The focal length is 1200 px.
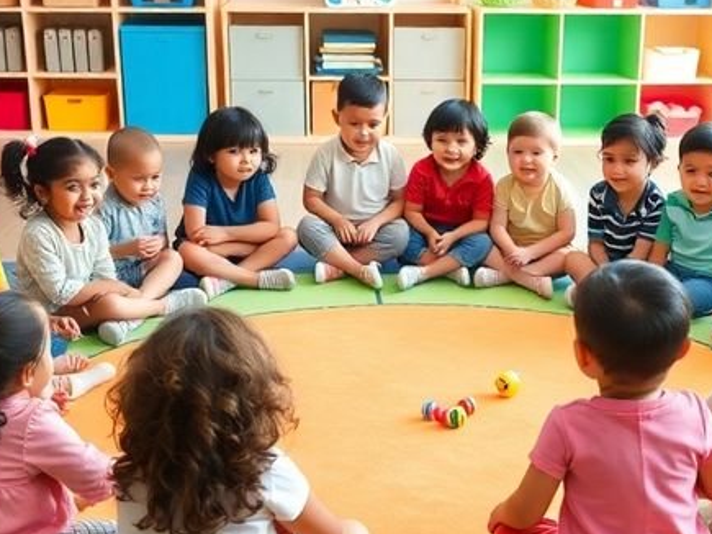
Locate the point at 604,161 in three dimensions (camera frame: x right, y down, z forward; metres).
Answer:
(0.82, -0.35, 3.89)

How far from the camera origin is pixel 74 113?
24.0 feet

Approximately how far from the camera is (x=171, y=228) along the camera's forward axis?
17.6 ft

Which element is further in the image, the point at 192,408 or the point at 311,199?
the point at 311,199

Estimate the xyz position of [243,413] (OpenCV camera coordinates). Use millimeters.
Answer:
(-168, 219, 1803)

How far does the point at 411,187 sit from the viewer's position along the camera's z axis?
434cm

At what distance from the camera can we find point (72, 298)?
3.67m

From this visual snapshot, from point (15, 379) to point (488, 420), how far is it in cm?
137

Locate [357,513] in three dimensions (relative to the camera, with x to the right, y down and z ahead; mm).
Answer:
(5, 532, 2594)

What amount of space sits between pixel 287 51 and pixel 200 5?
63cm

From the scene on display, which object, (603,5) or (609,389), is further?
(603,5)

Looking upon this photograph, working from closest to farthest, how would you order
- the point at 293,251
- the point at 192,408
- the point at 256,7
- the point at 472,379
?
the point at 192,408 → the point at 472,379 → the point at 293,251 → the point at 256,7

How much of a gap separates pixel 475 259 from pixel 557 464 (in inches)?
89.5

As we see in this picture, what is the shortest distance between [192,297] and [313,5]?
12.1 ft

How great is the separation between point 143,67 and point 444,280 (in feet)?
11.7

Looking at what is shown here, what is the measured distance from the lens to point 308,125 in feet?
23.6

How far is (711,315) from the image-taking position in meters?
3.80

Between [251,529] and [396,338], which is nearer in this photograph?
[251,529]

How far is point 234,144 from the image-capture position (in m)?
4.06

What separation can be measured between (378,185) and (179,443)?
2.64 m

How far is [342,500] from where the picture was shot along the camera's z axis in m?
2.65

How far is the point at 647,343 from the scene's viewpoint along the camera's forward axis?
1.88 metres

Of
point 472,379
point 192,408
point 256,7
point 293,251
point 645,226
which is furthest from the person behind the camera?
point 256,7
